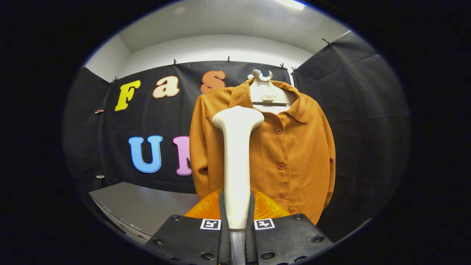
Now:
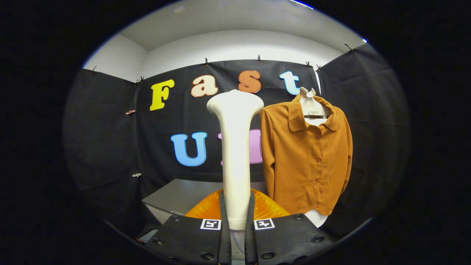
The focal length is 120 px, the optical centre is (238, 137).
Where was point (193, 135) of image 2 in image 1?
[149, 139]
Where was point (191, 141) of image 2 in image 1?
[146, 145]
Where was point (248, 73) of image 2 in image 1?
[213, 74]
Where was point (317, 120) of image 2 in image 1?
[276, 108]
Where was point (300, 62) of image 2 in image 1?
[273, 64]
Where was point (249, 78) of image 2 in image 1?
[213, 79]
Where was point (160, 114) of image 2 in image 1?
[123, 115]
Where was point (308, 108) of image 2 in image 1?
[261, 92]
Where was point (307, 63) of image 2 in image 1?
[281, 65]
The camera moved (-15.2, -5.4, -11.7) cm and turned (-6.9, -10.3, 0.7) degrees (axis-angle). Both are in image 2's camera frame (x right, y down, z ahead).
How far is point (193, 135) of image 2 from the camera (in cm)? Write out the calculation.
In image 1: (149, 139)
Lens distortion: too large to triangulate
Depth ~ 91.4 cm
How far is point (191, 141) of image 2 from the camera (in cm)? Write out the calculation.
In image 1: (146, 145)
Lens distortion: too large to triangulate
Depth ~ 91.4 cm
